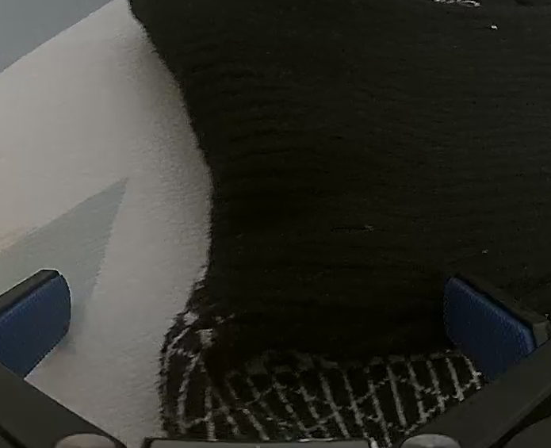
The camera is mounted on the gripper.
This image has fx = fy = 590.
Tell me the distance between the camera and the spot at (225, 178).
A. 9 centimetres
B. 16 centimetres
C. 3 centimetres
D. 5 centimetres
B
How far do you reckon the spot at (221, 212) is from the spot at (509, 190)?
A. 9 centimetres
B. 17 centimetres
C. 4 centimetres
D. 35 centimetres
A
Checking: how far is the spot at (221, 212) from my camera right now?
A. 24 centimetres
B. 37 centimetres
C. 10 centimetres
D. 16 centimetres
D
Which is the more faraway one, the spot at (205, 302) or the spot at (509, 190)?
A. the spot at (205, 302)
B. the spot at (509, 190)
B
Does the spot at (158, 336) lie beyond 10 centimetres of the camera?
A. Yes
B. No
A
